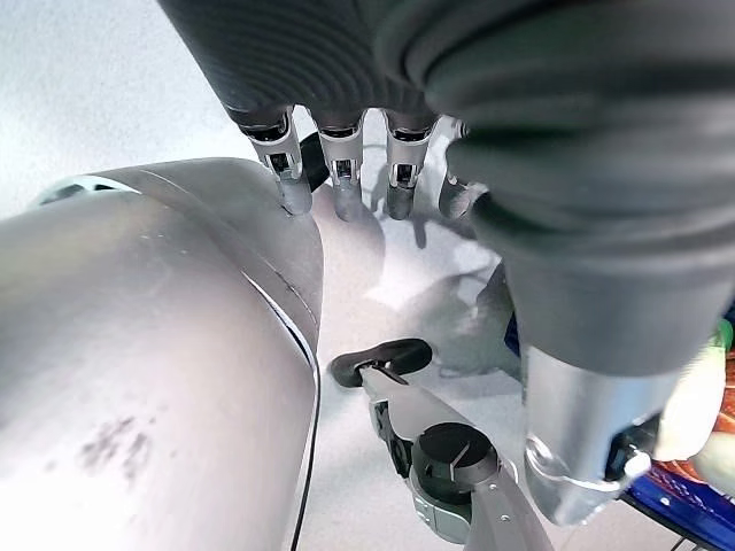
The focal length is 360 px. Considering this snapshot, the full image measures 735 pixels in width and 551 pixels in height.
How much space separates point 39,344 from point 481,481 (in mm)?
345

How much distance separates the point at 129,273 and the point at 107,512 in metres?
0.049

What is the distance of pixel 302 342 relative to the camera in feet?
0.408

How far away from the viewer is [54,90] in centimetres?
57.5

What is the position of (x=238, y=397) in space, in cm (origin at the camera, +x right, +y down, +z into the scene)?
(-3.5, 2.6, 9.3)

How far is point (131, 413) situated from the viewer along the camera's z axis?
6.5cm

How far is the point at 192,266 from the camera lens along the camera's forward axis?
0.102m

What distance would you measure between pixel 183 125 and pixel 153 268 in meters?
0.640

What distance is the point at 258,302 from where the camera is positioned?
117mm

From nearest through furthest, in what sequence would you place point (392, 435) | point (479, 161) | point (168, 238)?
1. point (479, 161)
2. point (168, 238)
3. point (392, 435)

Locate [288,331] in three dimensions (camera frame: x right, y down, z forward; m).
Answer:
(-0.029, 0.012, 0.122)

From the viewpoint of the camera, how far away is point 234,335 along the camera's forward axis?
102mm

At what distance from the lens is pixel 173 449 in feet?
0.229

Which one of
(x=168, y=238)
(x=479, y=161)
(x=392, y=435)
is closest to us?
(x=479, y=161)

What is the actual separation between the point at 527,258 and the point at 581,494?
123 millimetres

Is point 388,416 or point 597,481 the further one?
point 388,416

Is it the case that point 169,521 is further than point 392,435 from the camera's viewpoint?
No

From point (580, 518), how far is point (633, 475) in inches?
2.17

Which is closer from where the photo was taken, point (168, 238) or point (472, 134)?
point (472, 134)

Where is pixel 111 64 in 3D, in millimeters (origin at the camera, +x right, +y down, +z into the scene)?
(-420, -371, 573)

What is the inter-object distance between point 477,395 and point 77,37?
977 mm

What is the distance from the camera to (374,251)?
0.681m

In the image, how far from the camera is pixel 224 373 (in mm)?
93
